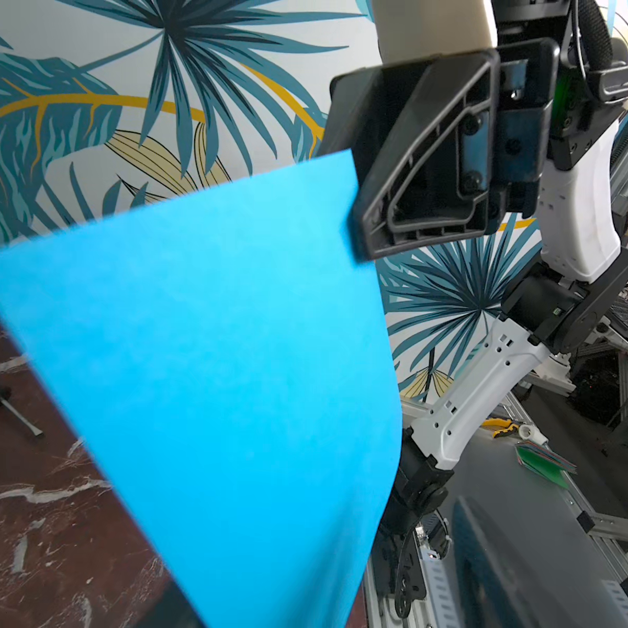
[request] Tell me which way, left or right, the TCP should go for the paper at 206,380. Tell me briefly.
[reply] Going by the photo, left.
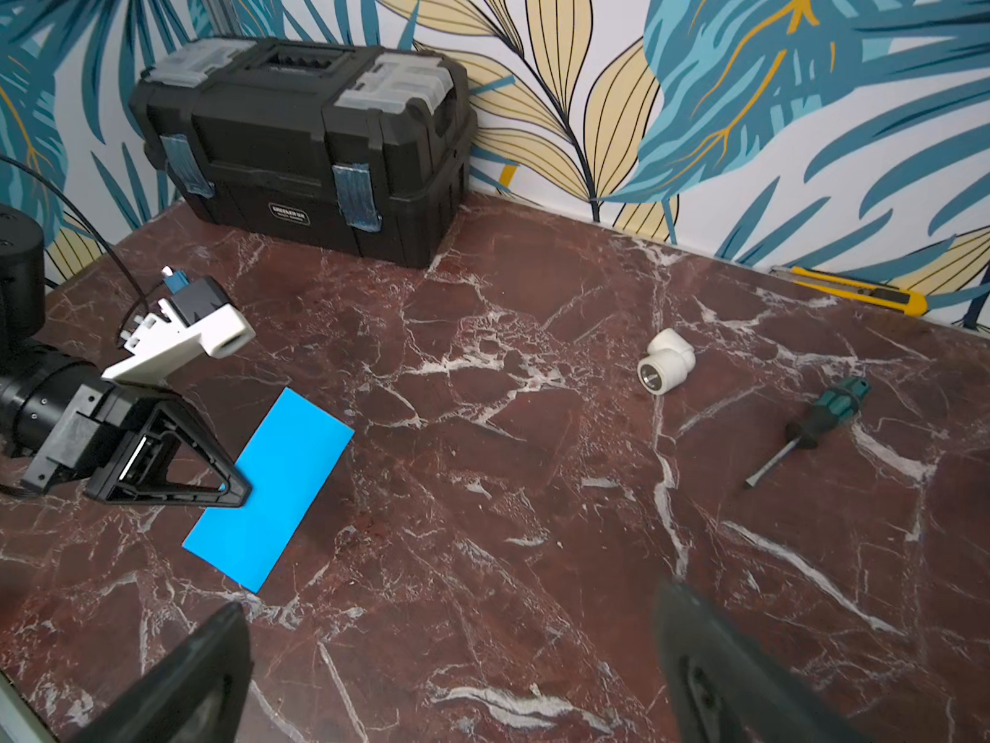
[request] Tell me which way, left or right, the TCP should go for the paper at 270,488. Tell me briefly.
[reply] Going by the photo, left.
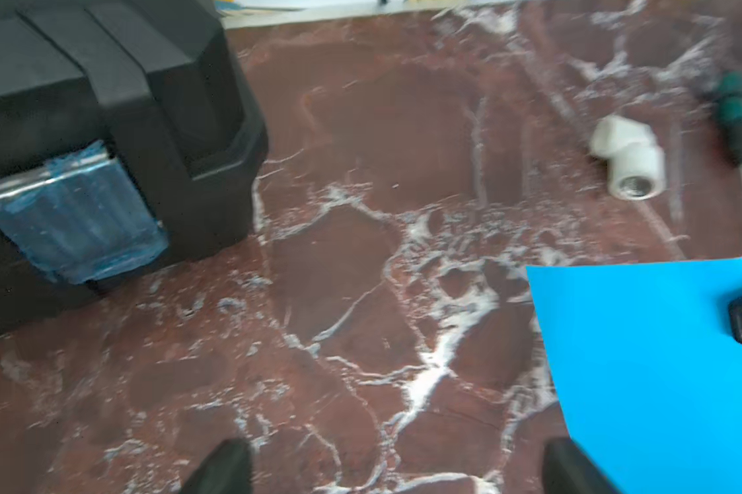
[request] Tell me which way, left or right, the TCP should go for the sheet at 723,413. Tell me briefly.
[reply] Going by the photo, right.
